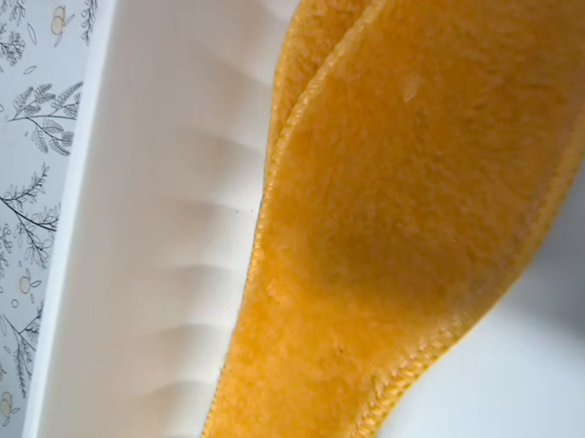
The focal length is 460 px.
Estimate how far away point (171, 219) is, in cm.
15.1
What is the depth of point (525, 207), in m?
0.114
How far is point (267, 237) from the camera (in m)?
0.150
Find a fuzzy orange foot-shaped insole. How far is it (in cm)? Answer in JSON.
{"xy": [443, 117], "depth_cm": 12.3}
